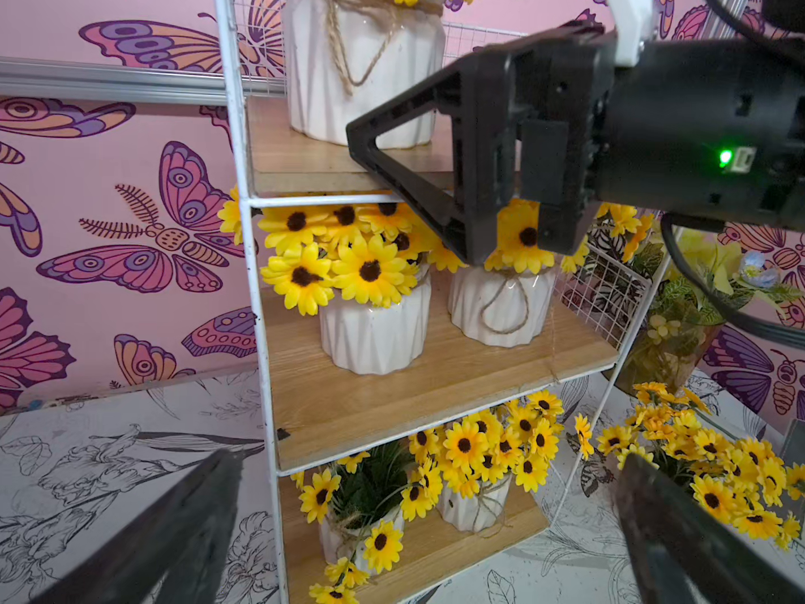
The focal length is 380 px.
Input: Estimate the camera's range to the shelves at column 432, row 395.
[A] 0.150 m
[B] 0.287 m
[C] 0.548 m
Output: B
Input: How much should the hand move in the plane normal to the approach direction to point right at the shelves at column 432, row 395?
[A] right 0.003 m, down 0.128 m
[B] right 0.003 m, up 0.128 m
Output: A
